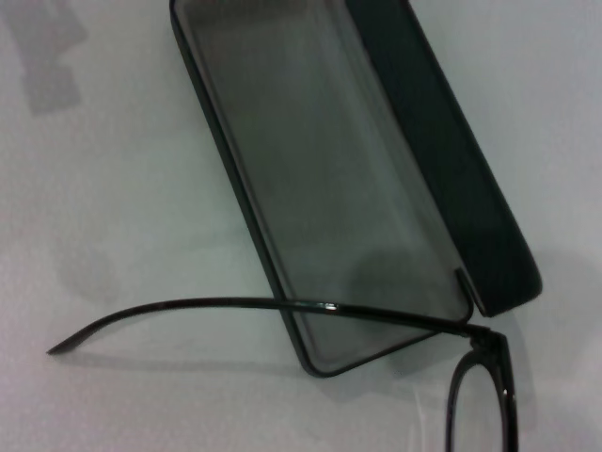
camera range to point x=485, y=61: 27.0 centimetres
camera range to point x=77, y=172: 21.6 centimetres
camera range to point x=515, y=181: 25.8 centimetres
camera range to point x=121, y=75: 22.8 centimetres
